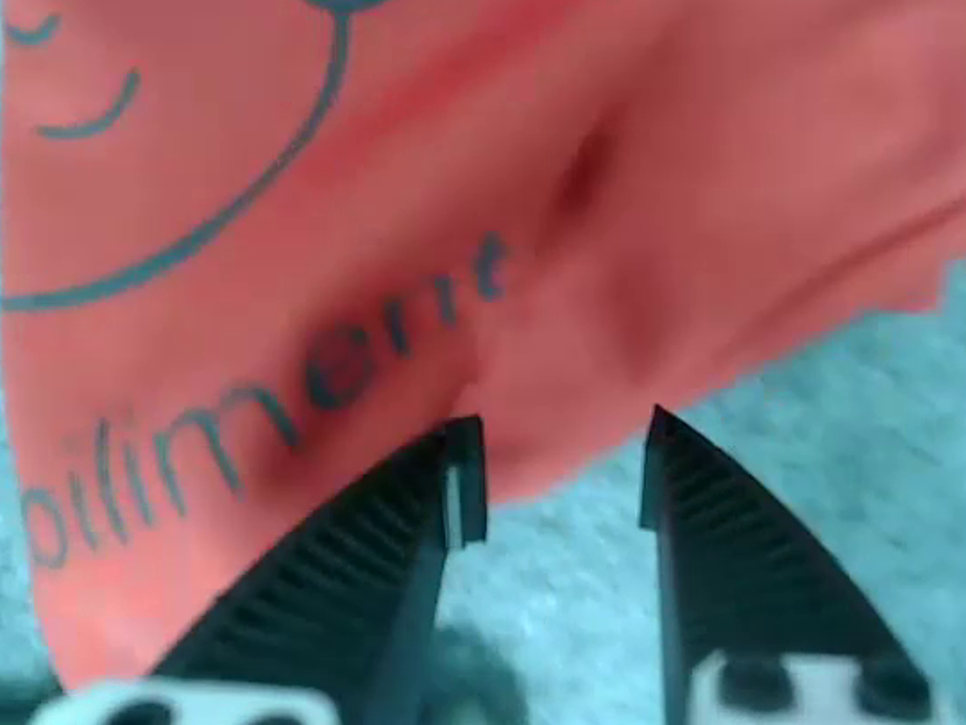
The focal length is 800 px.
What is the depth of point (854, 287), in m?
0.148
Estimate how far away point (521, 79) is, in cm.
12.9
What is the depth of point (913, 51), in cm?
13.2
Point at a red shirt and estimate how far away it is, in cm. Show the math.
Position in the image: (499, 144)
Edges: (0, 280), (940, 280)
Apparent size = 940 − 0 = 940 px
True size ≈ 16.8 cm
Depth = focal length × true size / apparent size = 800 × 16.8 / 940 = 14.3 cm
